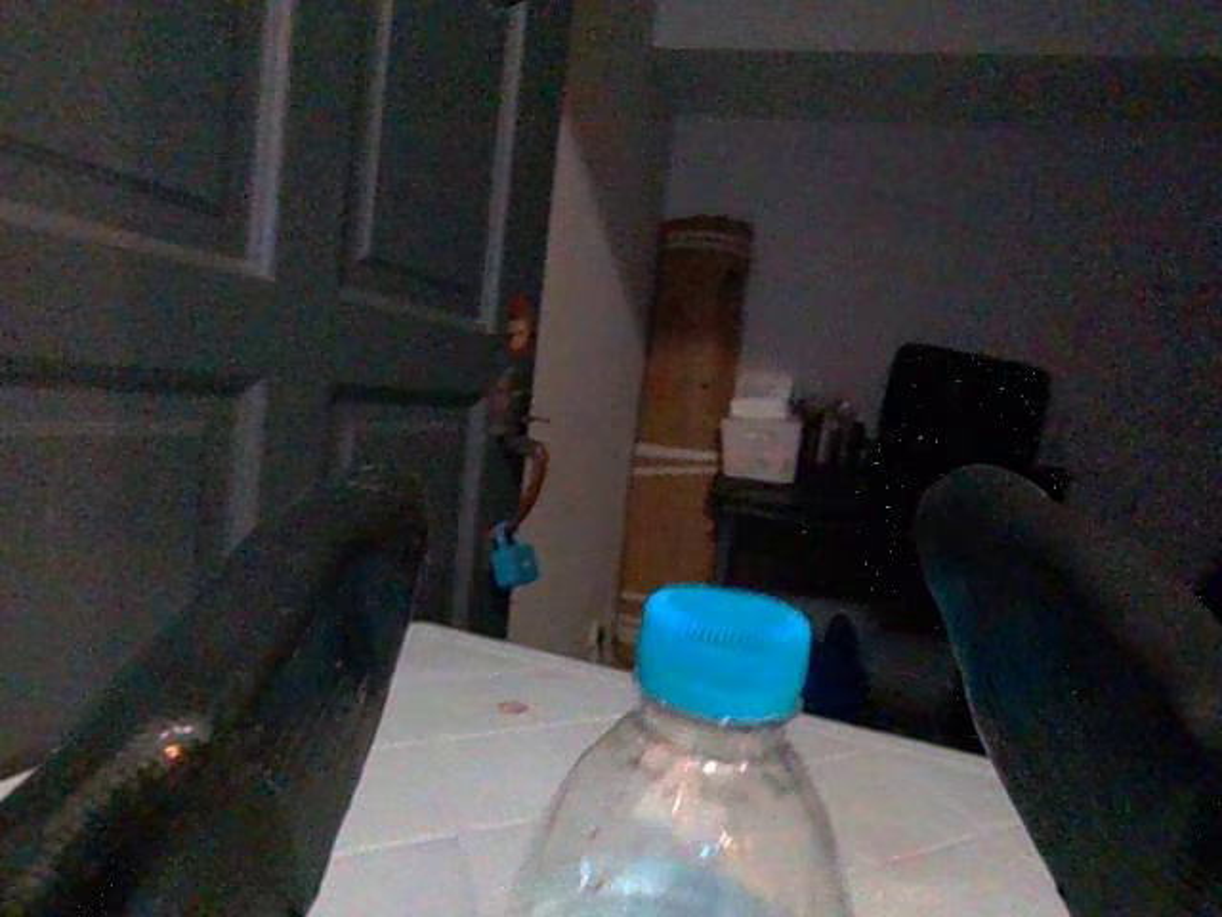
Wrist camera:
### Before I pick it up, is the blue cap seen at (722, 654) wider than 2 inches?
no

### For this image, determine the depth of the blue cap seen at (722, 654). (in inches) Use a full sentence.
From the viewpoint of this photo, the blue cap seen at (722, 654) is 4.8 inches away.

